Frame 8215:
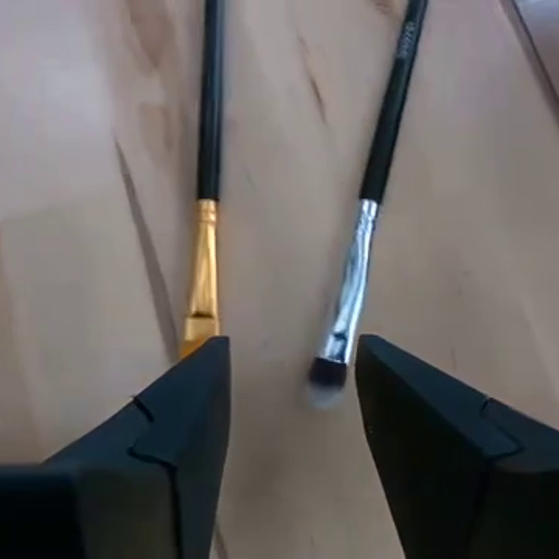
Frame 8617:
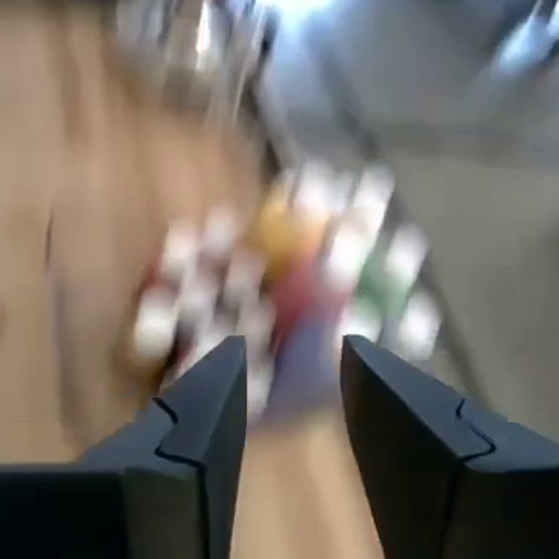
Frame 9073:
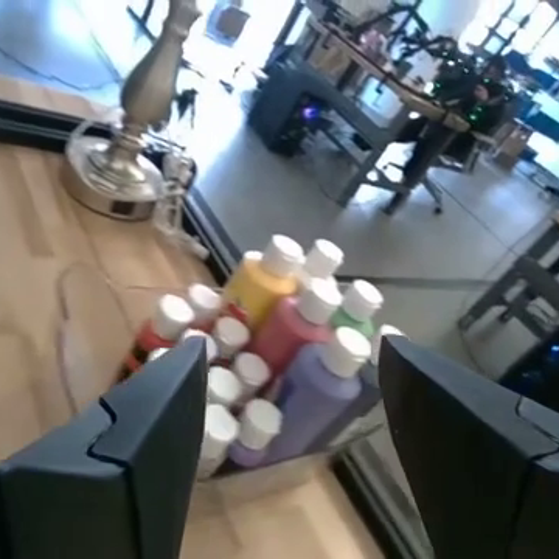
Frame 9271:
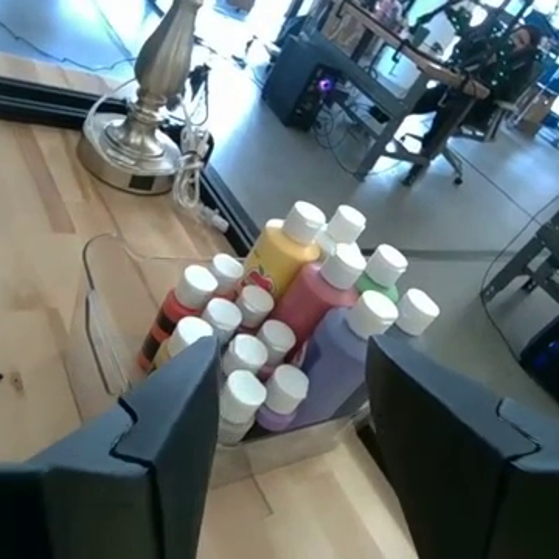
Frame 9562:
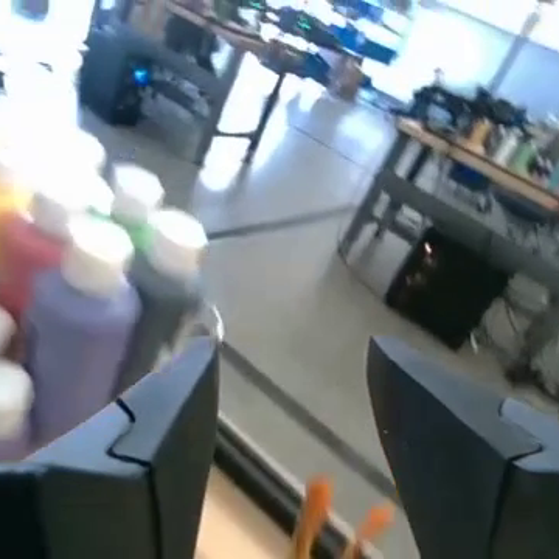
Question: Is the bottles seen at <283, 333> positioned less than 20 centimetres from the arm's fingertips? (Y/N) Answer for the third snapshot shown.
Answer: N

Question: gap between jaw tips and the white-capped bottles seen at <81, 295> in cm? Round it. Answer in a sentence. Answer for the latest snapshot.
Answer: The white-capped bottles seen at <81, 295> sit 15 centimetres from the gripper's fingertips.

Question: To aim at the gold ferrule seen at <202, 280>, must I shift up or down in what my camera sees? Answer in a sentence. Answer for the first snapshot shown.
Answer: Aiming the end effector at the gold ferrule seen at <202, 280> requires, in the camera image, a move up.

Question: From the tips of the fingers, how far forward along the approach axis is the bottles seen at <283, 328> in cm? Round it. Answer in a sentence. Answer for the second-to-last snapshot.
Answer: Moving straight along its axis, the tool tip reaches the level of the bottles seen at <283, 328> after 24 centimetres.

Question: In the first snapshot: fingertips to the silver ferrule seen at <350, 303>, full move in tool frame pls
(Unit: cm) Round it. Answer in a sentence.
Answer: In the tool frame, the silver ferrule seen at <350, 303> is offset from the fingertips by 1 centimetre right, 1 centimetre up and 2 centimetres forward.

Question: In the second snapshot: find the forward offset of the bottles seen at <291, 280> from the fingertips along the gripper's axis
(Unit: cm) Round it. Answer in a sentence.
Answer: The approach depth from the fingertips to the bottles seen at <291, 280> is about 22 centimetres.

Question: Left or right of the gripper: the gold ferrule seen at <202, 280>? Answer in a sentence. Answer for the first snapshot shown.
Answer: Relative to the gripper, the gold ferrule seen at <202, 280> is on the left.

